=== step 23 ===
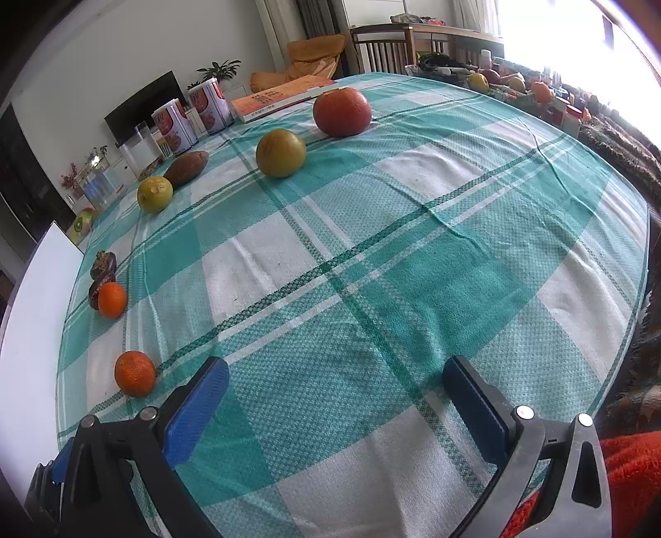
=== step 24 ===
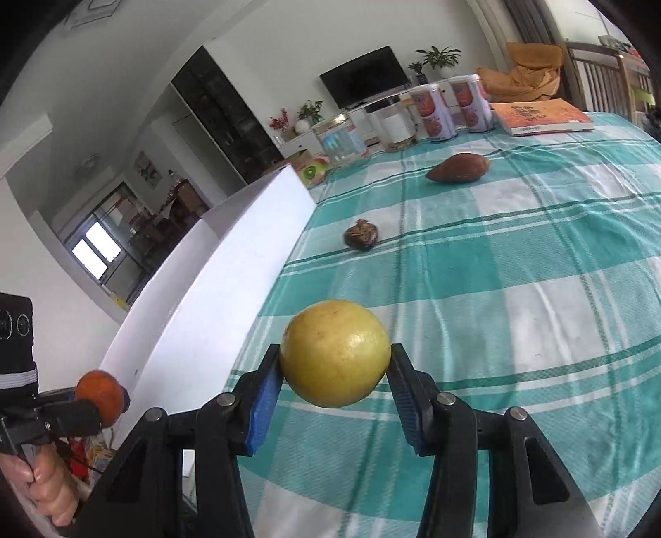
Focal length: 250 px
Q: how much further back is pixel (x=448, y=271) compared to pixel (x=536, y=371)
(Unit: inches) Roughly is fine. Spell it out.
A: Four inches.
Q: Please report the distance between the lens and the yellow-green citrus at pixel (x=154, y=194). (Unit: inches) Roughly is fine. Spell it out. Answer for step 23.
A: Ten inches.
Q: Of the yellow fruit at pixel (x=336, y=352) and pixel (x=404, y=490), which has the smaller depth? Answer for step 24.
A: The yellow fruit at pixel (x=336, y=352).
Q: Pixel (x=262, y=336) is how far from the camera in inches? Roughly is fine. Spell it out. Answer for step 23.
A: Five inches.
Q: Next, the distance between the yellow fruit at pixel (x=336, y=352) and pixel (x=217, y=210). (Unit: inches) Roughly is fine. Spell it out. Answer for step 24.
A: Twenty-two inches.
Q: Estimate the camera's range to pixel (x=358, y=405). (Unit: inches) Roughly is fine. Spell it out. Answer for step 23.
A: Four inches.
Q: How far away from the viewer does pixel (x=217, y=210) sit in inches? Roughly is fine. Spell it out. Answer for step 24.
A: Twenty-one inches.
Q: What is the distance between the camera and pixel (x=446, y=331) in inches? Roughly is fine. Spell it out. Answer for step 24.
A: Seven inches.
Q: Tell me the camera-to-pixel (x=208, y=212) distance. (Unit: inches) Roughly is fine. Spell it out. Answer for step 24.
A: Twenty-one inches.
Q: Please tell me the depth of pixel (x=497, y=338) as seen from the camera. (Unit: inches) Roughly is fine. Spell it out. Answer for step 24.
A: Six inches.
